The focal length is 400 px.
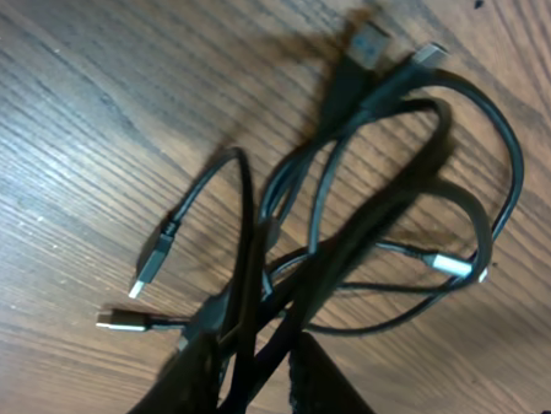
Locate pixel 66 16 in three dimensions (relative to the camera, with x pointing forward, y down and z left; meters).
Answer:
(0.135, -0.066, 0.073)

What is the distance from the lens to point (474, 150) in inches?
7.54

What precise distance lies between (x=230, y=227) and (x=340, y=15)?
0.11m

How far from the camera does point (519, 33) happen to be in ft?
0.52

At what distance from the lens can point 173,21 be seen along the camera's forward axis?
140mm

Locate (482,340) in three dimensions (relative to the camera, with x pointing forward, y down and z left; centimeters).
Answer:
(31.3, 10.4, -16.0)

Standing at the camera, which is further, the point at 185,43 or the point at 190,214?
the point at 190,214

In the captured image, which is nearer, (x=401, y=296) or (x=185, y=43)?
(x=185, y=43)

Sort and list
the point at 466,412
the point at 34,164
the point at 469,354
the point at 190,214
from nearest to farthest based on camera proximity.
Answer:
the point at 34,164 → the point at 190,214 → the point at 469,354 → the point at 466,412

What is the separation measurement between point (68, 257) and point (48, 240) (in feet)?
0.05

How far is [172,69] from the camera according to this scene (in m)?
0.15

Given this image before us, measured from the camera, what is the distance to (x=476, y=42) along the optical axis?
15.7 centimetres

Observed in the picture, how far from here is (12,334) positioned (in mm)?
250

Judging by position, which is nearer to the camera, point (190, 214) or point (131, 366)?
point (190, 214)

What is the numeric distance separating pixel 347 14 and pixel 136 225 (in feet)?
0.45

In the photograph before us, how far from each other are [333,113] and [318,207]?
1.99 inches

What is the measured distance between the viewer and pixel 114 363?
0.932ft

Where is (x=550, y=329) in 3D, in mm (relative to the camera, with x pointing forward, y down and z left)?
(311, 94, -210)

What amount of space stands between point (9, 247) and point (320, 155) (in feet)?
0.55

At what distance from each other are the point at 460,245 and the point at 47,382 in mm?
308

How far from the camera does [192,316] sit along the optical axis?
0.840 feet

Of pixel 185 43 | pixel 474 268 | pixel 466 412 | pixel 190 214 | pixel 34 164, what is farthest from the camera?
pixel 466 412

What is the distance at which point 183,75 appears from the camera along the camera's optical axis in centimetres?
15.3
